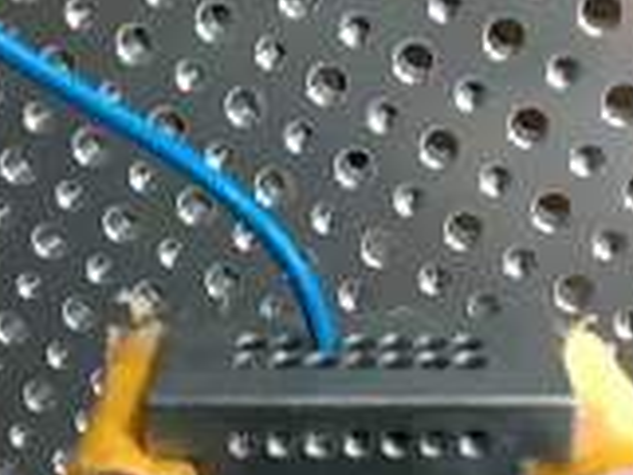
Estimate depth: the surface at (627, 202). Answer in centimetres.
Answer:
25.5 cm
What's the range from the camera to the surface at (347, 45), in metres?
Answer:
0.255 m
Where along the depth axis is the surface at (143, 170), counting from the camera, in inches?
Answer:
11.0 in
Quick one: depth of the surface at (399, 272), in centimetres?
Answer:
27.3 cm
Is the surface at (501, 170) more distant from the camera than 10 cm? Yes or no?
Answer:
yes
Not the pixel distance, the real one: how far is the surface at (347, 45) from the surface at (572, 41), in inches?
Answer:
1.9 in
